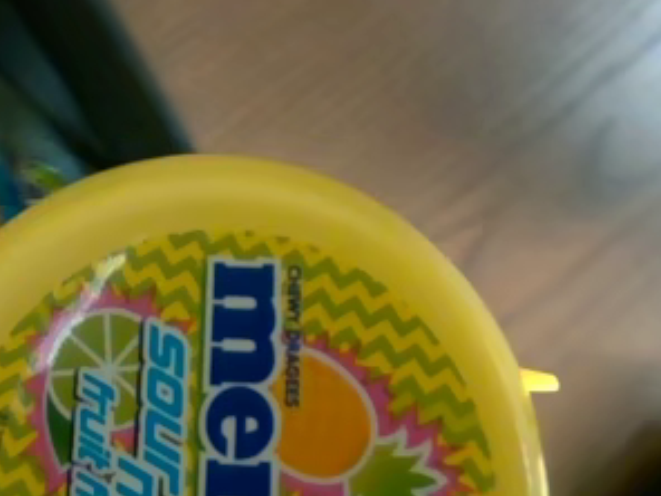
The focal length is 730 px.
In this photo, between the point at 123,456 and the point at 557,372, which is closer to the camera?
the point at 123,456

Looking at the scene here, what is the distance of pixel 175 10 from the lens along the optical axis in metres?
0.218

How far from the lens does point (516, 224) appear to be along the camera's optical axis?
1.055 ft

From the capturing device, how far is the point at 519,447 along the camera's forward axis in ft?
0.222

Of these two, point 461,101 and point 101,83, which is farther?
point 461,101

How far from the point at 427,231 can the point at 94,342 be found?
24.1 centimetres

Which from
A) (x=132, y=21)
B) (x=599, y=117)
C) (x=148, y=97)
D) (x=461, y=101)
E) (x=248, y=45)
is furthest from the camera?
(x=599, y=117)

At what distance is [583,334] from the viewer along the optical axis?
362 mm

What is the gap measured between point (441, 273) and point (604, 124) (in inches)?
11.46

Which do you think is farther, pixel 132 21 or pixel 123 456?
pixel 132 21

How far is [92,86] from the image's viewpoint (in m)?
0.169

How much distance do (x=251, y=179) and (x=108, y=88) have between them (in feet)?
0.350

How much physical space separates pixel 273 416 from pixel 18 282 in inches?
1.00

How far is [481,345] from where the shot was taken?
0.069 meters

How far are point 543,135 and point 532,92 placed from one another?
0.019m

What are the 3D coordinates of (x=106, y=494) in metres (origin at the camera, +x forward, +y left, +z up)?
(0.058, 0.019, -0.021)

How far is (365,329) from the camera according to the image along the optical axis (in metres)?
0.067

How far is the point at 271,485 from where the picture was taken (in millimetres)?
61

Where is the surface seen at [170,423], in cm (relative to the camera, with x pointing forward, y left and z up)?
(6.1, 1.4, -1.5)

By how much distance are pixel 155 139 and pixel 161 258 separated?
0.325 feet

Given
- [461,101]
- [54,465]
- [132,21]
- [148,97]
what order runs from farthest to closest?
1. [461,101]
2. [132,21]
3. [148,97]
4. [54,465]

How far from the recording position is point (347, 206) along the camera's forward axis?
0.070m

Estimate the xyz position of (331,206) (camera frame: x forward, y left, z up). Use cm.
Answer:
(6.9, 0.0, 0.4)
